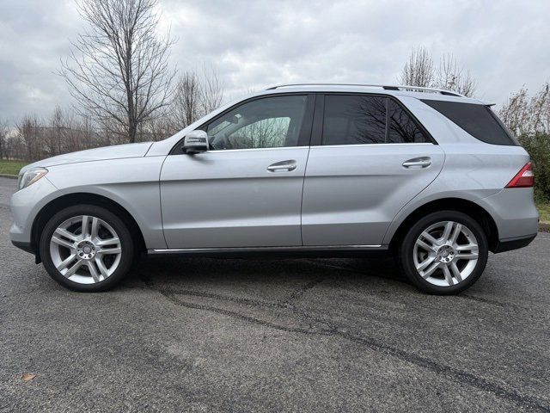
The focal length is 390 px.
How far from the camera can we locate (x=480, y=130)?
138 inches

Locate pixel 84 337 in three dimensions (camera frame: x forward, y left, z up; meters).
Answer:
(2.64, 1.29, -0.89)

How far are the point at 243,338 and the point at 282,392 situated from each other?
0.63 metres

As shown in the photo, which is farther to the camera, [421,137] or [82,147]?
[82,147]

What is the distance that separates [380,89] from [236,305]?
7.64 ft

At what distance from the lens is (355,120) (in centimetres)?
352

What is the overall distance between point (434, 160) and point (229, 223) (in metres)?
1.86

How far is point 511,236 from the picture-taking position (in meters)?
3.47

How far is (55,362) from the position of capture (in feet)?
7.67

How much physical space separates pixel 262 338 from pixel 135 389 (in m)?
0.88

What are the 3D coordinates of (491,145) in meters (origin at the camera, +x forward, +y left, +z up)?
(3.45, -1.92, 0.54)

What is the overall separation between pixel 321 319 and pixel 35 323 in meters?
2.10

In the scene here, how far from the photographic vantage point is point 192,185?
333 centimetres

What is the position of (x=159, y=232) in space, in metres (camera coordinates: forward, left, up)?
(3.39, 1.00, -0.23)

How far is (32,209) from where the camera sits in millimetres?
3334

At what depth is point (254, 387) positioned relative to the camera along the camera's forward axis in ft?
6.97

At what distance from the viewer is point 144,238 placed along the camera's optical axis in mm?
3414

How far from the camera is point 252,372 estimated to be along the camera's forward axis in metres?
2.27

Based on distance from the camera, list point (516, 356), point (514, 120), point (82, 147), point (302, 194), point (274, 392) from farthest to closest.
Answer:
point (82, 147) > point (514, 120) > point (302, 194) > point (516, 356) > point (274, 392)

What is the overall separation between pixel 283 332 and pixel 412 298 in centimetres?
136

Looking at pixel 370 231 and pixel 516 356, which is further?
pixel 370 231

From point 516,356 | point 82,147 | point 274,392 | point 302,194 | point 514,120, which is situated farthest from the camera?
point 82,147

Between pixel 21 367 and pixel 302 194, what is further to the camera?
pixel 302 194
